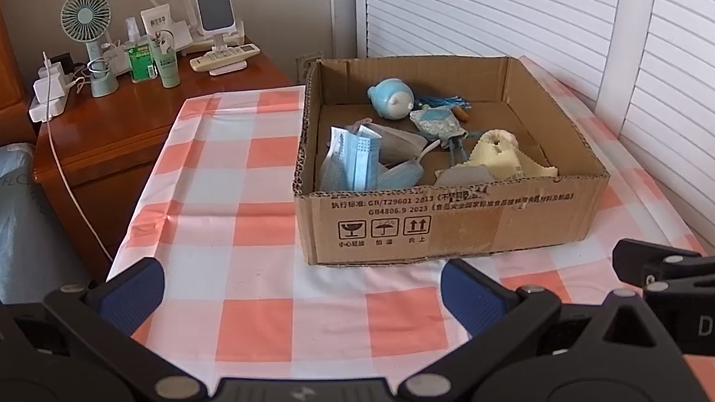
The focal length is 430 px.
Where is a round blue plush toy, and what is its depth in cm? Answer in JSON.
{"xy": [390, 100], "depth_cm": 45.8}
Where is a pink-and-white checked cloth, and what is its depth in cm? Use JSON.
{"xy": [239, 178], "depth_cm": 44.7}
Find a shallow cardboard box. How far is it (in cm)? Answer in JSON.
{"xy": [450, 223], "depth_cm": 30.6}
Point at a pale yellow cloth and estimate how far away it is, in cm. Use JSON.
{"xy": [502, 160], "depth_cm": 36.9}
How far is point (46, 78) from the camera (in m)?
0.714
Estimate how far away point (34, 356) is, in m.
0.060
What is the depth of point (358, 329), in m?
0.294
